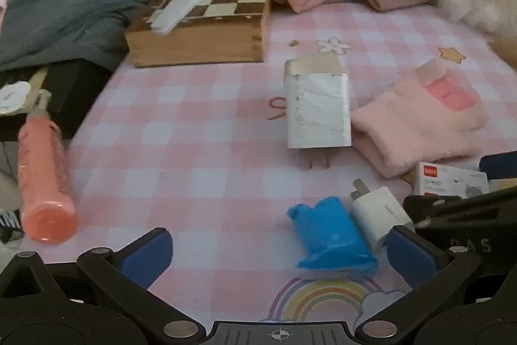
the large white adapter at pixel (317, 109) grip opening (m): 0.044
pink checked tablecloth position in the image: (199, 162)
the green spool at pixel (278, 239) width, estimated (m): Not in this picture
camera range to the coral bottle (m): 0.193
